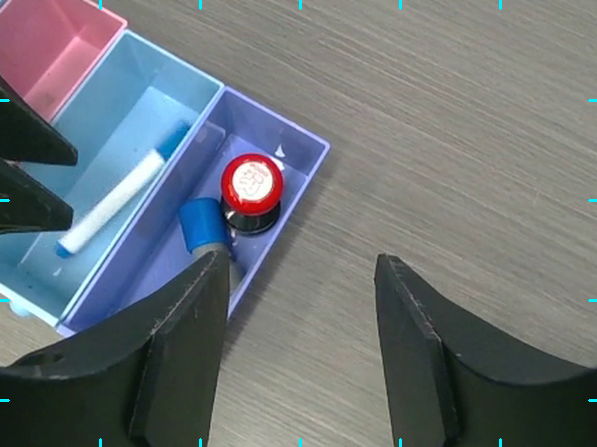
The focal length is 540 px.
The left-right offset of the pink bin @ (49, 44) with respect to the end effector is 18.5 cm left.
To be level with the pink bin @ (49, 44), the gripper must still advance 24.8 cm.
